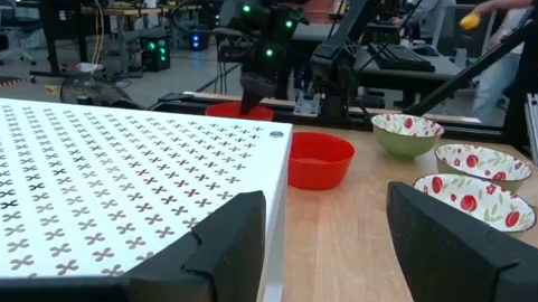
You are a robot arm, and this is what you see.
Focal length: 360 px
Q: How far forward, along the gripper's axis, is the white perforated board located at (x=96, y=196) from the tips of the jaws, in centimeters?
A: The white perforated board located at (x=96, y=196): 5.1 cm.
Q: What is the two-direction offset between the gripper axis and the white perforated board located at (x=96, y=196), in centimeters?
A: Shift 10.0 cm to the left and 3.0 cm down.
